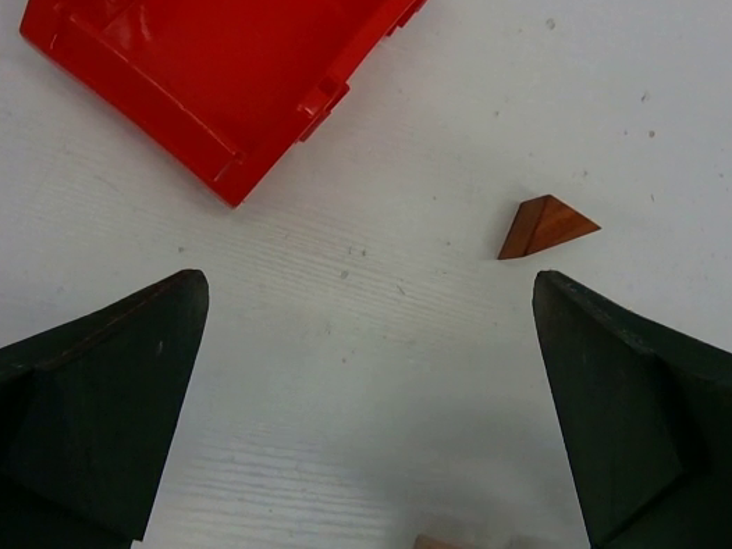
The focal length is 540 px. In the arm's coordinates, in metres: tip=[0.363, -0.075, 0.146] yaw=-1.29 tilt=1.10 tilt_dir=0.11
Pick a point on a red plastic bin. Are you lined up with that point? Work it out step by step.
Red plastic bin: at (220, 7)
Where the gripper would land, going straight down: (283, 325)
Gap right in the picture ≈ -0.045 m
Gap up in the picture ≈ 0.166 m
Picture right, in the arm's axes = (cos(yaw), sin(yaw)) = (cos(-1.29), sin(-1.29)) = (0.277, -0.961)
Picture up, in the arm's axes = (-sin(yaw), cos(yaw)) = (0.961, 0.277)
Move = gap right * picture right + gap up * picture up = -0.045 * (0.277, -0.961) + 0.166 * (0.961, 0.277) = (0.147, 0.089) m
New position = tip + move = (0.363, -0.075) + (0.147, 0.089) = (0.510, 0.014) m
Length of the move = sqrt(0.147^2 + 0.089^2) = 0.172 m
Lined up (within 0.02 m)? 0.172 >= 0.02, so no
